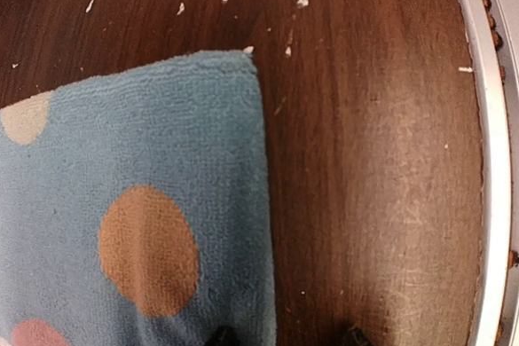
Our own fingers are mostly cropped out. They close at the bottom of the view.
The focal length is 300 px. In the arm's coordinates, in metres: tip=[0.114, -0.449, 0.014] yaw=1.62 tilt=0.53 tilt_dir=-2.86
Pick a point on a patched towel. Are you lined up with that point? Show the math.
Patched towel: pixel (132, 247)
Spot straight below the gripper: (289, 339)
Gap right in the image ≈ -0.052 m
Gap up in the image ≈ 0.033 m
Image right, in the arm's axes = (cos(yaw), sin(yaw)) = (cos(1.62), sin(1.62)) = (-0.049, 0.999)
Image up, in the arm's axes = (-sin(yaw), cos(yaw)) = (-0.999, -0.049)
Move = gap right × image right + gap up × image up = -0.052 × (-0.049, 0.999) + 0.033 × (-0.999, -0.049) = (-0.030, -0.054) m
Target = tip + move = (0.114, -0.449) + (-0.030, -0.054) = (0.084, -0.503) m
Length of the move = √((-0.030)² + (-0.054)²) = 0.062 m
Lined up (within 0.02 m)? 0.062 ≥ 0.02, so no
